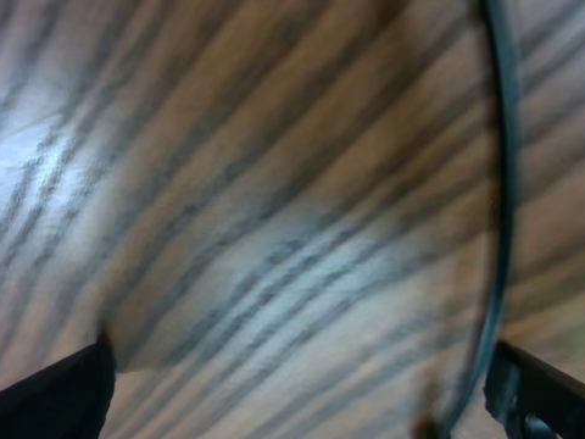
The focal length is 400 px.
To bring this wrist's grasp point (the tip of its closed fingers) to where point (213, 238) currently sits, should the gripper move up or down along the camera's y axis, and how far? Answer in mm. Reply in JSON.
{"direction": "up", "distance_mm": 31}

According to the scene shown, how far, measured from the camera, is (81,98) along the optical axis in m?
0.063

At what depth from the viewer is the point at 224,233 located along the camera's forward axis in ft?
0.248

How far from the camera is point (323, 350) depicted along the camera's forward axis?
0.306 feet

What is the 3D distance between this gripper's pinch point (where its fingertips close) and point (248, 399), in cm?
2.2

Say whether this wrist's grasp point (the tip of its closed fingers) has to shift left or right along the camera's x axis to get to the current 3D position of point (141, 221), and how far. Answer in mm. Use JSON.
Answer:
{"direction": "left", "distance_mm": 31}

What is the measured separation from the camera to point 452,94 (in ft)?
0.195

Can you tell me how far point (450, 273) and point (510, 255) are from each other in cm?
1.2

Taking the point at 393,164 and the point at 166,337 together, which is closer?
the point at 393,164

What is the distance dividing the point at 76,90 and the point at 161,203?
0.073 feet

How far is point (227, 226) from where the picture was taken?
7.5 centimetres

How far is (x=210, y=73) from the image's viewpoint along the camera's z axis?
60 mm

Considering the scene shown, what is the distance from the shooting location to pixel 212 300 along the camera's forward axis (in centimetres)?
8.6

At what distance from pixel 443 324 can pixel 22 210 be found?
0.291 ft

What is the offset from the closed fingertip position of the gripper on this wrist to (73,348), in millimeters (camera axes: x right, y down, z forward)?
(-56, -4, 2)

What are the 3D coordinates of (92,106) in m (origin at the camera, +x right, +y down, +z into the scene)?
(-0.032, -0.018, 0.063)

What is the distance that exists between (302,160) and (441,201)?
1.03 inches

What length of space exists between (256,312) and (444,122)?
0.054m

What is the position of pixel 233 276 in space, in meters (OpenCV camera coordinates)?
(-0.012, 0.012, 0.081)

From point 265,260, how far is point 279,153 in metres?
0.023

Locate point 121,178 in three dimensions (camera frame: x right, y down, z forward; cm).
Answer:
(-3.0, -0.7, 7.0)

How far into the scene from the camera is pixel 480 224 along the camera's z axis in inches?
2.84

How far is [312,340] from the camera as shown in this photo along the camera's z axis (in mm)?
92

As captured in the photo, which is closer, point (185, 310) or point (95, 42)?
point (95, 42)

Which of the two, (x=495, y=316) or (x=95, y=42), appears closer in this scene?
(x=95, y=42)
